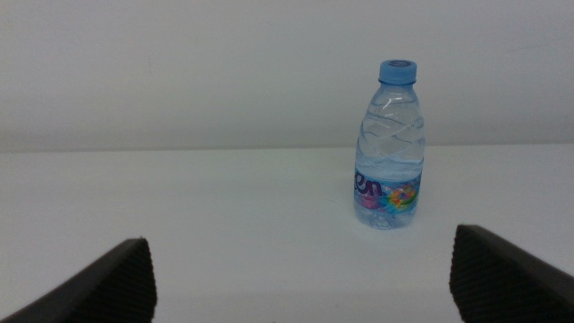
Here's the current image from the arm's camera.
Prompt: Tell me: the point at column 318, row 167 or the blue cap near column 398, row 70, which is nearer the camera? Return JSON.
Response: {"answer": "blue cap near column 398, row 70"}

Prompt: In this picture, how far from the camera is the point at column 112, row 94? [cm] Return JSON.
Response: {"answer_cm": 61.8}

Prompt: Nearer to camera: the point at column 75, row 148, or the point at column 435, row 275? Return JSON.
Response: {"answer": "point at column 435, row 275"}

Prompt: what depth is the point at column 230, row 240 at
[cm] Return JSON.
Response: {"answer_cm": 41.8}

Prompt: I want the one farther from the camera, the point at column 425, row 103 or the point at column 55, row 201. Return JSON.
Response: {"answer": "point at column 425, row 103"}

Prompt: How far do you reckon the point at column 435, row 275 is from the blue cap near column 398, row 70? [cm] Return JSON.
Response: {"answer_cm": 18.4}

